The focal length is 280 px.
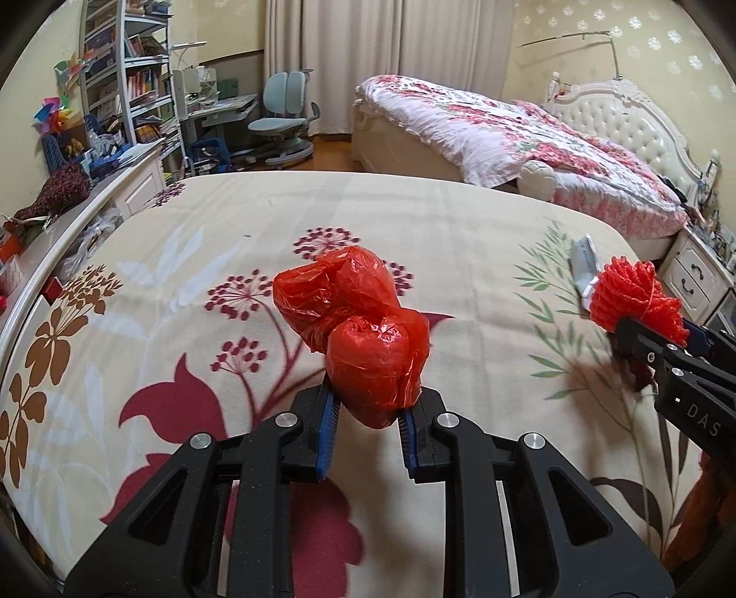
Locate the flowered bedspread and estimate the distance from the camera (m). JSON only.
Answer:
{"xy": [193, 257], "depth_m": 0.223}

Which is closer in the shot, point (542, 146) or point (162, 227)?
point (162, 227)

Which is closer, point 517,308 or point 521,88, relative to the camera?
point 517,308

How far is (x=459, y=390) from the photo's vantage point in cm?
15.0

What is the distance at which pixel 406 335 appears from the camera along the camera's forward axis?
9.3 centimetres

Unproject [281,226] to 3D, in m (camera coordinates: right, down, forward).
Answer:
(-0.084, -0.068, 0.259)

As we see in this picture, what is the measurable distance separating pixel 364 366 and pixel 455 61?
3.215 meters

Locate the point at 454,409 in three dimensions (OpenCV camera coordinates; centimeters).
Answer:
(4.6, 6.1, 14.2)

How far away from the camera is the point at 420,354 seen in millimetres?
92

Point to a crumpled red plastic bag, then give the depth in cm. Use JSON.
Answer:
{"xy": [363, 335], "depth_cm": 9.2}

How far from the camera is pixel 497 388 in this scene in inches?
5.92

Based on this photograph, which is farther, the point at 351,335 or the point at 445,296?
the point at 445,296

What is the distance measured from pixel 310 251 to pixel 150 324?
0.475 feet

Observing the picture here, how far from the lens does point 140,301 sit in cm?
18.2

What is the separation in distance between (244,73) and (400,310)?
2.897m

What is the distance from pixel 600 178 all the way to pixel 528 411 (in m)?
0.910

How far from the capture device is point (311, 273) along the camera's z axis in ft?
0.345

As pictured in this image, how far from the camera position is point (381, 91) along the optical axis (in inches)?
51.47

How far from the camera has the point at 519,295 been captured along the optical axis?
205mm
